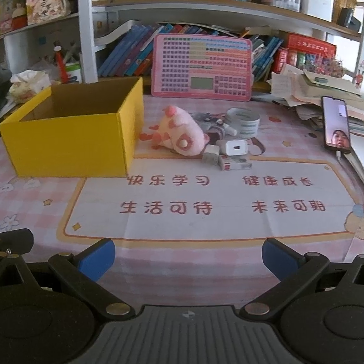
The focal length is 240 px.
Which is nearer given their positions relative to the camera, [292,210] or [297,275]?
[297,275]

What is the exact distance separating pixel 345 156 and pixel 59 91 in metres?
0.704

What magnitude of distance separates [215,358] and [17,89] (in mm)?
793

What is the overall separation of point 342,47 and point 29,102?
1.151 m

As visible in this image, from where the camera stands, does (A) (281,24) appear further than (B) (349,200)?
Yes

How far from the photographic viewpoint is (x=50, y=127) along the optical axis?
0.328 meters

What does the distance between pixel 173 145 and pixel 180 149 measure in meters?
0.020

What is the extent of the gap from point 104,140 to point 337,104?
1.867 feet

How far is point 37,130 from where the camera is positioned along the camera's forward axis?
0.331 metres

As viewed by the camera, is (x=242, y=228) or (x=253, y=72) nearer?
(x=242, y=228)

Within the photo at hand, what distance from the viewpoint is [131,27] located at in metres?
0.674

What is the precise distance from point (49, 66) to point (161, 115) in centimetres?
51.2

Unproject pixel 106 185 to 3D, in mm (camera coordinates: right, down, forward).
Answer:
(-126, 6, 380)

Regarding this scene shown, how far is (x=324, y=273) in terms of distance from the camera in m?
0.071

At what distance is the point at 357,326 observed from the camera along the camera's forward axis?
39mm

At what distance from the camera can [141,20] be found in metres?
0.786

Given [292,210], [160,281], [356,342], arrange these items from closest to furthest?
[356,342]
[160,281]
[292,210]

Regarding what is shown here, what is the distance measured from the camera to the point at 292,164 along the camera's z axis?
0.444 meters

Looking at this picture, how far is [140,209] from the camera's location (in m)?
0.342

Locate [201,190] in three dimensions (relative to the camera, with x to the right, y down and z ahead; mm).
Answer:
(31, 14, 376)

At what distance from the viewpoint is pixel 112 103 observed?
514mm

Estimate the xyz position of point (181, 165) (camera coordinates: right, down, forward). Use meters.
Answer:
(-0.001, -0.029, 0.428)

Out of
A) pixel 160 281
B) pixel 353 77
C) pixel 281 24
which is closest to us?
pixel 160 281
